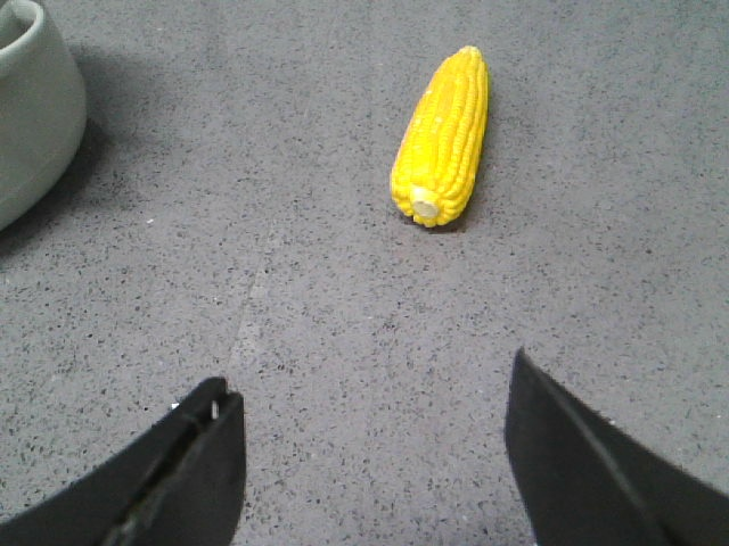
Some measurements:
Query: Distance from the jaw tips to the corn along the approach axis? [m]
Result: Along the gripper's pointing direction, the corn lies ahead of the fingertips by 0.237 meters.
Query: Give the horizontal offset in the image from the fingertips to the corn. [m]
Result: The lateral move that lines the hand up with the corn is 0.041 meters to the right.
